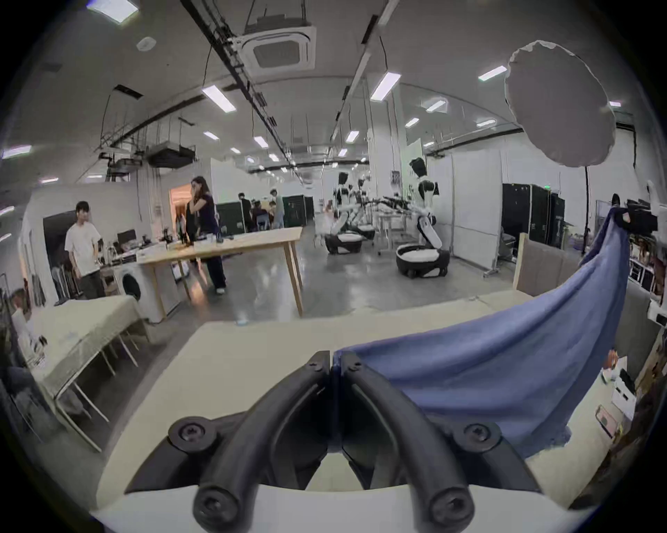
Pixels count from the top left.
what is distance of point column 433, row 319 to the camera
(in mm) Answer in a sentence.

The depth of point column 433, row 319 is 860 mm.

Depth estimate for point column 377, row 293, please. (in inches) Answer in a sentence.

Point column 377, row 293 has a depth from the camera of 84.5 in.

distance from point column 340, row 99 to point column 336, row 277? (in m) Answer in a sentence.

distance from point column 340, row 99 to point column 336, row 277 is roughly 6.518 m

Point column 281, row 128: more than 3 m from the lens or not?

Yes.

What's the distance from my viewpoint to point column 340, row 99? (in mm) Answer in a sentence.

The estimated depth of point column 340, row 99 from the camera is 5255 mm.

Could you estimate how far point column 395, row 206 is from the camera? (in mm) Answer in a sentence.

The distance from the camera to point column 395, row 206 is 2480 mm.

